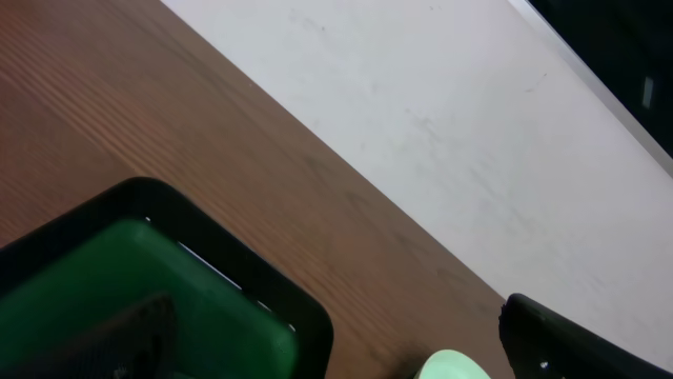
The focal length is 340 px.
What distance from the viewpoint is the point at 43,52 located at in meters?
0.320

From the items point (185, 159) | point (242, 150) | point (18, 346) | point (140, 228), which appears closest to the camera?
point (18, 346)

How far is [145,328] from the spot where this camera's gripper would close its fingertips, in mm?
47

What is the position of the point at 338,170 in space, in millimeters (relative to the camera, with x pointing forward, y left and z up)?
(593, 1, 35)

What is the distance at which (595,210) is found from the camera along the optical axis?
622 millimetres

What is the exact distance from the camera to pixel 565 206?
62.6cm

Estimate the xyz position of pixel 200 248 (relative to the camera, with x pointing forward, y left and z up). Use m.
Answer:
(0.268, 0.109, -0.046)

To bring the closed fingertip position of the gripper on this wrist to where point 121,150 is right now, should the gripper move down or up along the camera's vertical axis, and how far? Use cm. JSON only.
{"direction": "up", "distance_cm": 7.0}

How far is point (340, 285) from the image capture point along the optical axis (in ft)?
1.251

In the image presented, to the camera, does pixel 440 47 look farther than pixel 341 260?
Yes

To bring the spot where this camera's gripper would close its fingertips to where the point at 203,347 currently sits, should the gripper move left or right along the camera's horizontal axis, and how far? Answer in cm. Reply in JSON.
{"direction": "left", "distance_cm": 9.1}

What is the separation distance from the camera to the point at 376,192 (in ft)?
2.116

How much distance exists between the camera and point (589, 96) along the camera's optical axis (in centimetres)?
54.4

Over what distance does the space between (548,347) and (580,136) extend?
24.72 inches

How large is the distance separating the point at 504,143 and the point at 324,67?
0.338 meters

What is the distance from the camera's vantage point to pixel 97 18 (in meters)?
0.414

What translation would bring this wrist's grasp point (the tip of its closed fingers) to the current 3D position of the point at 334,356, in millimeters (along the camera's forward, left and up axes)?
(212, 3, -116)

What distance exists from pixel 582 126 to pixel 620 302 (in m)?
0.406

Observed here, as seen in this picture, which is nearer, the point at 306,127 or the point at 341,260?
the point at 341,260

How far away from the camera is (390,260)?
19.64 inches

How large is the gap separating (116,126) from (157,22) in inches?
11.07

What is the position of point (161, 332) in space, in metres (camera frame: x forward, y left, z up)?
(0.088, 0.046, -0.037)

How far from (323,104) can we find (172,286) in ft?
1.436

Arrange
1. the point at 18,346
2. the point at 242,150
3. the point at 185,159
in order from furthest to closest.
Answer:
the point at 242,150
the point at 185,159
the point at 18,346

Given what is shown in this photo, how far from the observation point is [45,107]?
28.0cm

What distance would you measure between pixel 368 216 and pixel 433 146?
183 mm
